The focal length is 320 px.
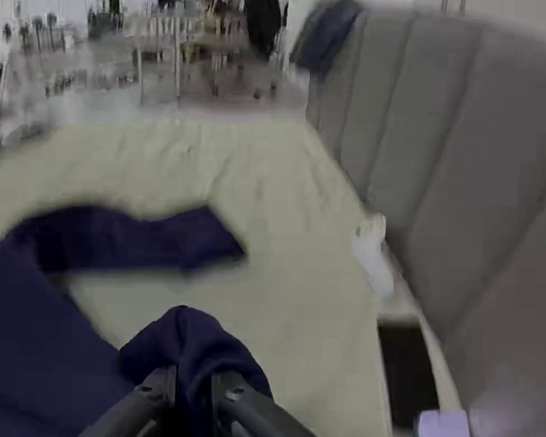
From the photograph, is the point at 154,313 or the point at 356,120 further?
the point at 356,120

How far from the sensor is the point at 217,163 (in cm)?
64.8

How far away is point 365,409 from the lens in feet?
0.94

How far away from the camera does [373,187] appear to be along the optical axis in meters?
0.55

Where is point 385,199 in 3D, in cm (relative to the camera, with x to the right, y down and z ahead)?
(18.8, -3.2, 51.3)

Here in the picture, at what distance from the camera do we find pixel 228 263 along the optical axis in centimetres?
42.1

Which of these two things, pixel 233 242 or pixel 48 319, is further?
pixel 233 242

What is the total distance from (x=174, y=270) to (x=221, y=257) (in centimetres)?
6.6

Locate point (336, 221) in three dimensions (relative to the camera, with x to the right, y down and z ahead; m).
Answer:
(0.108, 0.004, 0.540)

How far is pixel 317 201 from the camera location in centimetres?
58.0

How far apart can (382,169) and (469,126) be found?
0.20 metres

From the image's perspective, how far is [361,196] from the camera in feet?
1.98

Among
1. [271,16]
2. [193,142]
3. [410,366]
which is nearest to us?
[410,366]

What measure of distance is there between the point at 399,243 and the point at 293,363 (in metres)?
0.26

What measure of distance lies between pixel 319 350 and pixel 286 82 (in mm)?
3415

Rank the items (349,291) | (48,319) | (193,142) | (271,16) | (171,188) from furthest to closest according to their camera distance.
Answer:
(271,16) > (193,142) > (171,188) > (349,291) > (48,319)

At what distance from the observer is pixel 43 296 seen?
0.868ft

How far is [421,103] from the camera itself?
1.333ft

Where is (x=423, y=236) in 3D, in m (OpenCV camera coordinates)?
(0.209, 0.023, 0.415)

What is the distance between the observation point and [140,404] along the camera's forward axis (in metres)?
0.07

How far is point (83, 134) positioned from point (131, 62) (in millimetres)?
4084

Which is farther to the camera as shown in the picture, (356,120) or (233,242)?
(356,120)

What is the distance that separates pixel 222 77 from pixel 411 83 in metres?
3.23
